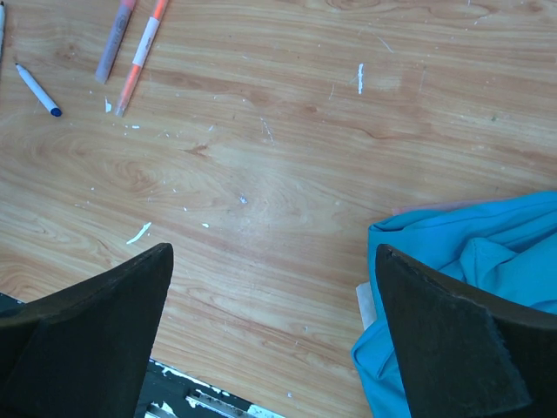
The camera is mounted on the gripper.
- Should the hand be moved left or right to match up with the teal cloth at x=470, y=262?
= right
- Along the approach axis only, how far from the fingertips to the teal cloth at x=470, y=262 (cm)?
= 3.3
